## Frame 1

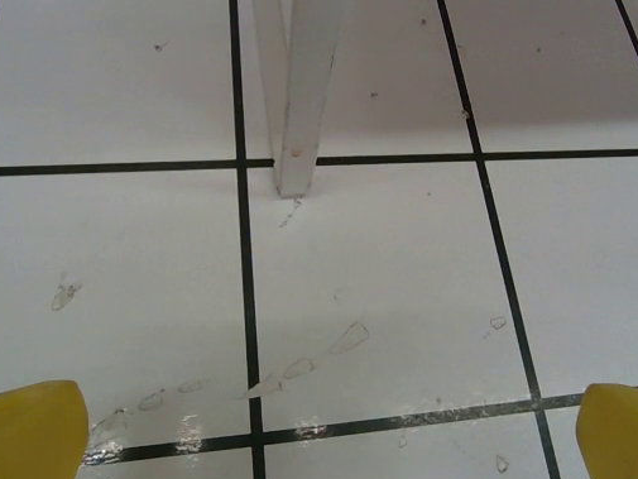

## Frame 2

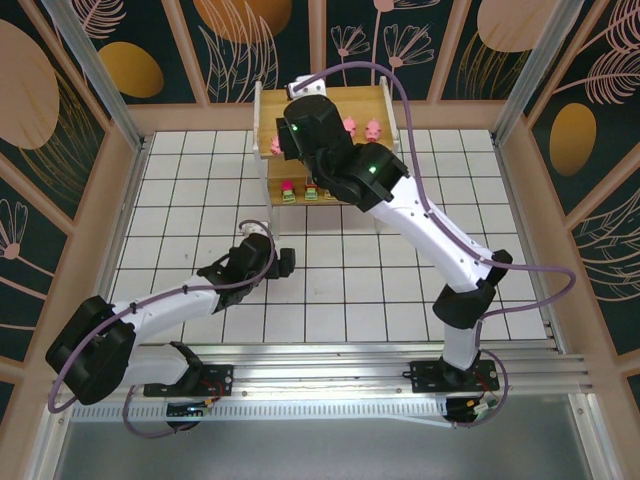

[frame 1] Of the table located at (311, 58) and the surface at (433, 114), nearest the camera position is the table located at (311, 58).
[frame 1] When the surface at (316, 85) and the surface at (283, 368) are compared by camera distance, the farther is the surface at (283, 368).
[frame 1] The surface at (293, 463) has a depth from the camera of sixteen centimetres.
